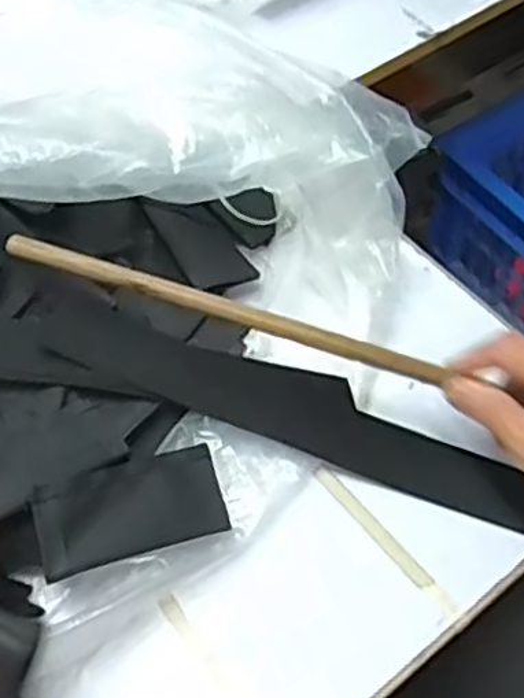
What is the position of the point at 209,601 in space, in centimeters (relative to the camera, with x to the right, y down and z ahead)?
(-3.0, 14.0, 47.2)

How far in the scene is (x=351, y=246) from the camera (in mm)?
544

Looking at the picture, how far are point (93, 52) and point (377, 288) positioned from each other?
255 mm

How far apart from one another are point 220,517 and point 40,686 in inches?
5.01

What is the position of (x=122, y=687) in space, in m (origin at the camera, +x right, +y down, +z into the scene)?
(-0.074, 0.178, 0.448)

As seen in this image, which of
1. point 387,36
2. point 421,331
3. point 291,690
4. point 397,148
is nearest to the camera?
point 291,690

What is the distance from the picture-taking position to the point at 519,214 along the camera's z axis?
0.959 metres

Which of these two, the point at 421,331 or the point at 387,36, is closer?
the point at 421,331

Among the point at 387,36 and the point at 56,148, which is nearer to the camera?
the point at 56,148

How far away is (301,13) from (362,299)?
32.7 centimetres

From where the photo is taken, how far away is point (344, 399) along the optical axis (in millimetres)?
518

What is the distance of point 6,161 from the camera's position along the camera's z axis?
1.485 ft

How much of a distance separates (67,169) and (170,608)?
254mm

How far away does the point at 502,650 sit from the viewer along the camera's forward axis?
0.516 meters

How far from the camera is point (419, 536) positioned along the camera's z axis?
0.482 metres

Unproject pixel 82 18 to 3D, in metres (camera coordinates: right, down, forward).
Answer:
(-0.127, -0.235, 0.583)

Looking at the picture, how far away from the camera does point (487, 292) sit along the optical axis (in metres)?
1.139

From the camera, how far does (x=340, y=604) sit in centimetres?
47.1

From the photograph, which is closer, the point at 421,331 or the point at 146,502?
the point at 146,502

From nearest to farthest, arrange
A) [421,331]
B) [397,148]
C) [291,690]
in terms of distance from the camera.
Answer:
[291,690], [421,331], [397,148]

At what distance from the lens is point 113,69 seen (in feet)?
1.856

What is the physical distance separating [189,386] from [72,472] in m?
0.093

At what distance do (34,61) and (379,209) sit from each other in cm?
25.5
